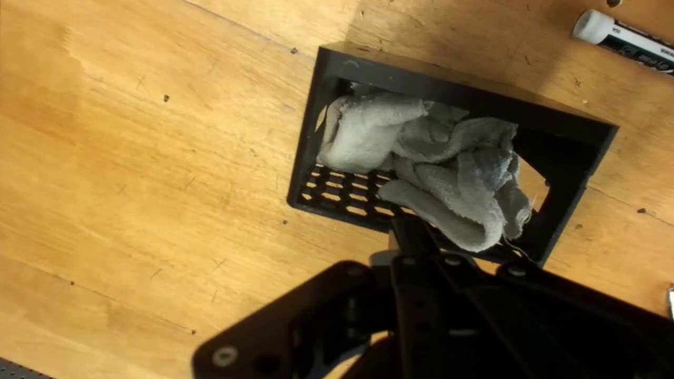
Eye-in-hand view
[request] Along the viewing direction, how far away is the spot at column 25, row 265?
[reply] 15.6in
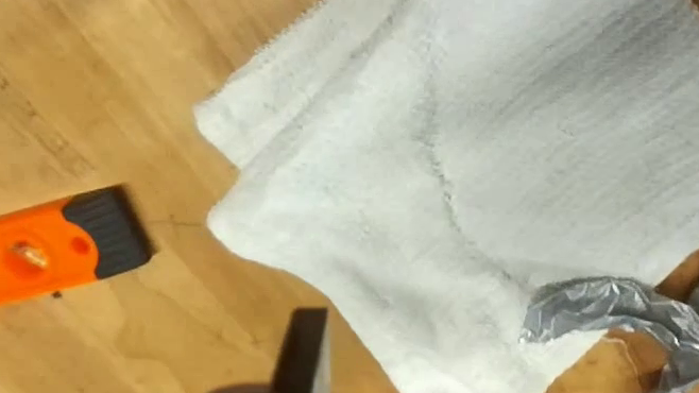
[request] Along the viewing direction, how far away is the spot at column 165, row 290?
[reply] 15.6in
